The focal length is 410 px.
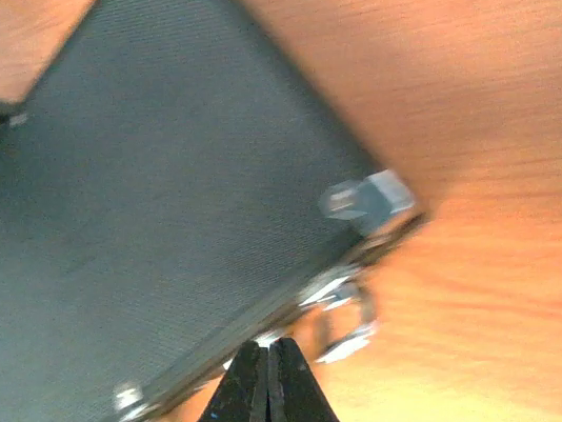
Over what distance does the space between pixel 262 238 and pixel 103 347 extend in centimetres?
10.2

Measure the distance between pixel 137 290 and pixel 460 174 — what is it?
0.518 ft

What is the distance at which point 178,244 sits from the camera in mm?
181

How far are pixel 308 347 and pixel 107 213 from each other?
0.124 m

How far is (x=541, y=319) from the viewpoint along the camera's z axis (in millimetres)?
170

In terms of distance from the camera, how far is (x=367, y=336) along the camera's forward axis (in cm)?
20.0

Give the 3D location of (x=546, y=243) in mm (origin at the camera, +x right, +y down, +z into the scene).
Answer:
(109, 13, 172)

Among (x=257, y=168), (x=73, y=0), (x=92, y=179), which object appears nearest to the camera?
(x=257, y=168)

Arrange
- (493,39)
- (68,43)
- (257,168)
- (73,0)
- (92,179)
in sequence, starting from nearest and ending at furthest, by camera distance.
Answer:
(257,168) < (493,39) < (92,179) < (68,43) < (73,0)

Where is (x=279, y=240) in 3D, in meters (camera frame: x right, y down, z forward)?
(-0.001, 0.011, 0.158)

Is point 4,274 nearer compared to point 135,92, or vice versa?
point 135,92

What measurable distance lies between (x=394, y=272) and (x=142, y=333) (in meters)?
0.121

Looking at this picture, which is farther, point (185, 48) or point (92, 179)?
point (92, 179)

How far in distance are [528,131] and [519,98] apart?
1.5cm

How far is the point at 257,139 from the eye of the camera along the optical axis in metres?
0.168

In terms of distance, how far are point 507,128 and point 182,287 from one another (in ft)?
0.517

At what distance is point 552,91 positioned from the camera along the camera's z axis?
177mm

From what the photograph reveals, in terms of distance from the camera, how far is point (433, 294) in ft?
0.622

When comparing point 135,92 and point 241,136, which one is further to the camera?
point 135,92

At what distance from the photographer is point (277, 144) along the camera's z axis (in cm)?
16.3

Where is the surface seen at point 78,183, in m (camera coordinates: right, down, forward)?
(-0.111, -0.015, 0.219)

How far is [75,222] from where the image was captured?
21.6 cm

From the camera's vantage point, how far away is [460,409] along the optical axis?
0.179 m
